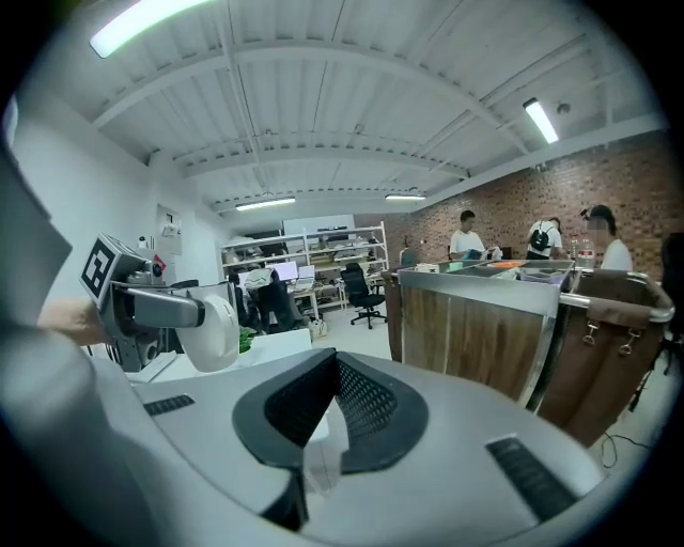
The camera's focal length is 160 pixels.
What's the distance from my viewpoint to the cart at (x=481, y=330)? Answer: 40.3 cm.
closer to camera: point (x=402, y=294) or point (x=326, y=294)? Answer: Point (x=402, y=294).
